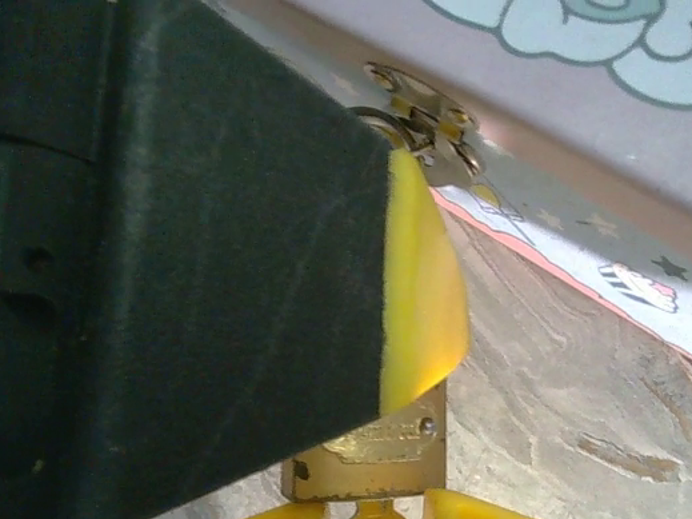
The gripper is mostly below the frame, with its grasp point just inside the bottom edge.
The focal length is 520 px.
the brass padlock at (392, 456) L-R distance from jaws: Right: 0.1 inches
